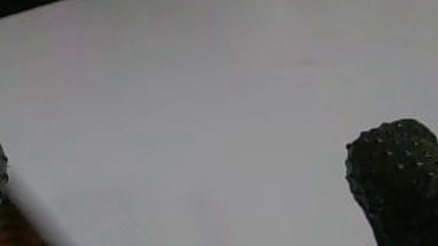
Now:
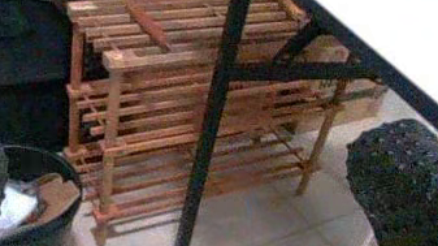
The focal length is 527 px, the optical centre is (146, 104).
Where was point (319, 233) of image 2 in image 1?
out of view
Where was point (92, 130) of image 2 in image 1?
out of view
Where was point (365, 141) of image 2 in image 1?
on the gripper
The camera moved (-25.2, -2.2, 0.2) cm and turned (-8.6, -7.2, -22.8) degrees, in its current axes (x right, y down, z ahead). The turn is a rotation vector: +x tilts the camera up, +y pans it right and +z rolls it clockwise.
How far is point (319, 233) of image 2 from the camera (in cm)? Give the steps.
Same point in image 1: out of view, so can't triangulate
Depth ≈ 105.4 cm
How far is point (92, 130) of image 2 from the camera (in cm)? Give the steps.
Same point in image 1: out of view, so can't triangulate
Depth ≈ 92.4 cm
